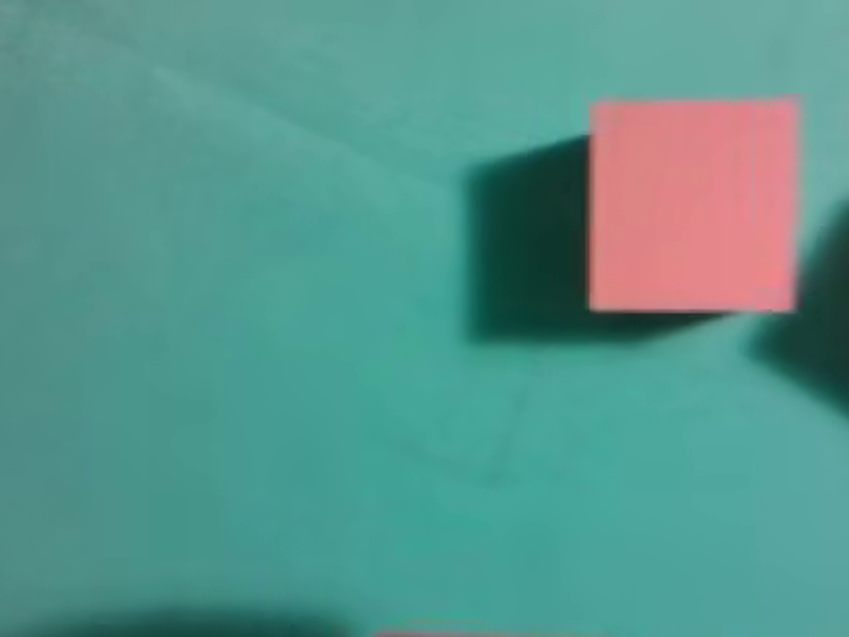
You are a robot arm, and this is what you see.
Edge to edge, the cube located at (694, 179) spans 1.2 inches.
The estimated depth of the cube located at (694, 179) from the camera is 6.1 inches.
